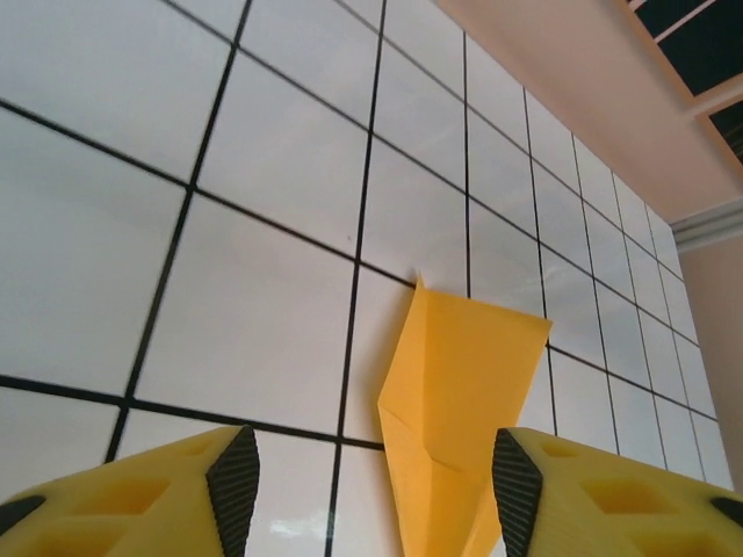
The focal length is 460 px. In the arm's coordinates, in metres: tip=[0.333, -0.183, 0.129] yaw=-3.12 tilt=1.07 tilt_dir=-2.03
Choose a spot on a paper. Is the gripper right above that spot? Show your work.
Paper: at (466, 360)
Going straight down, the gripper lands at: (176, 466)
Offset right in the picture ≈ 0.152 m
Offset up in the picture ≈ 0.064 m
Picture right, in the arm's axes = (cos(yaw), sin(yaw)) = (cos(-3.12), sin(-3.12)) = (-1.000, -0.022)
Picture up, in the arm's axes = (-sin(yaw), cos(yaw)) = (0.022, -1.000)
Move = offset right · picture right + offset up · picture up = 0.152 · (-1.000, -0.022) + 0.064 · (0.022, -1.000) = (-0.151, -0.067) m
Goal = tip + move = (0.333, -0.183) + (-0.151, -0.067) = (0.182, -0.250) m
Length of the move = √((-0.151)² + (-0.067)²) = 0.165 m
Lined up (within 0.02 m)? 0.165 ≥ 0.02, so no
